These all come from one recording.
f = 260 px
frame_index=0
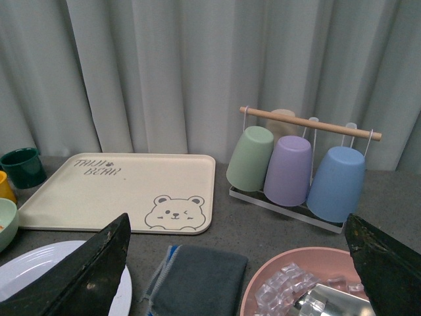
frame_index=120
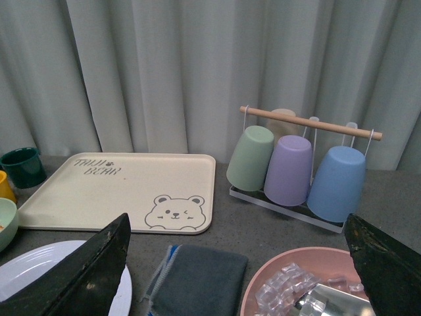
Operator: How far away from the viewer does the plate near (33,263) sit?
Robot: 16.0 inches
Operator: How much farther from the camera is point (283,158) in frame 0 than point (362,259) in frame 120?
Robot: 13.3 inches
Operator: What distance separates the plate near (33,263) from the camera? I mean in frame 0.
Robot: 16.0 inches
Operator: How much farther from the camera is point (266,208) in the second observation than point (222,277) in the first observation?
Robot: 6.1 inches
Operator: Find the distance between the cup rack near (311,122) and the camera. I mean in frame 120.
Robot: 19.1 inches
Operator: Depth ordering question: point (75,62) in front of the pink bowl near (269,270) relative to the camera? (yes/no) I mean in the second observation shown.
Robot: no
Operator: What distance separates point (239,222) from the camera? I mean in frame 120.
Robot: 19.7 inches
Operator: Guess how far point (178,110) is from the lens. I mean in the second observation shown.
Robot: 24.7 inches
